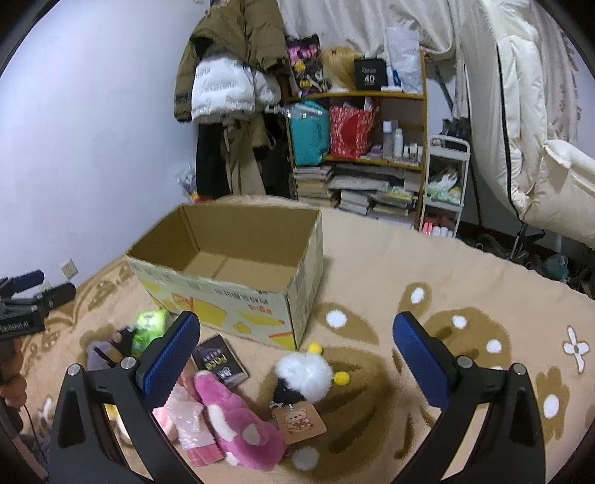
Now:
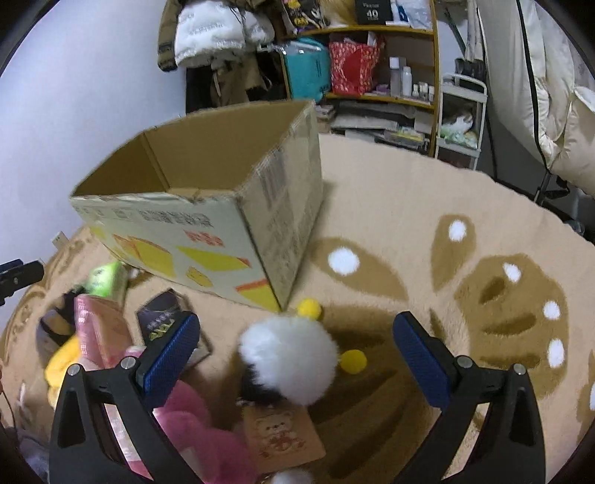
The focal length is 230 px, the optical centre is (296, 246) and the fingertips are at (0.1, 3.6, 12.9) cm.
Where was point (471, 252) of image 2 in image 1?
[426, 310]
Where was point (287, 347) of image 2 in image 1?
[305, 368]
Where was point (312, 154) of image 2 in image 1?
[318, 248]
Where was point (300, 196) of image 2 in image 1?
[310, 278]
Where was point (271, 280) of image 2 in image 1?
[294, 332]
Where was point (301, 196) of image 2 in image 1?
[310, 278]
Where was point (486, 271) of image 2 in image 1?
[436, 323]
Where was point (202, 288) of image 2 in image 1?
[241, 335]
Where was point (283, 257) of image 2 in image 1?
[300, 318]
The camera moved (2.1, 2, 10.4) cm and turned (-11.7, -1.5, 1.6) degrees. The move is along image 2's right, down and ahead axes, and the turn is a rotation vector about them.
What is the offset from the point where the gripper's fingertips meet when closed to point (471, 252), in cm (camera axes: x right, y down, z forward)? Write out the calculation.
Match in image 1: (426, 310)
Lens distortion: too large to triangulate
Depth by eye ≈ 16.2 cm
Right of the camera ≈ 15.7 cm
Down from the camera ≈ 0.5 cm
Offset = (right, down, depth) − fingertips = (15.7, 0.5, 16.2) − (0.1, 3.6, 12.9) = (15.6, -3.1, 3.3) cm
Between the fingers? no
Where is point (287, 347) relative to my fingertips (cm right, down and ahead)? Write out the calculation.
Match in image 1: (305, 368)
Lens distortion: too large to triangulate
Depth by eye ≈ 11.2 cm
Right of the camera ≈ -0.5 cm
Down from the camera ≈ 5.3 cm
Offset = (right, down, depth) − fingertips = (-0.5, 5.3, 11.2) − (0.1, 3.6, 12.9) = (-0.6, 1.7, -1.7) cm
Between the fingers? maybe
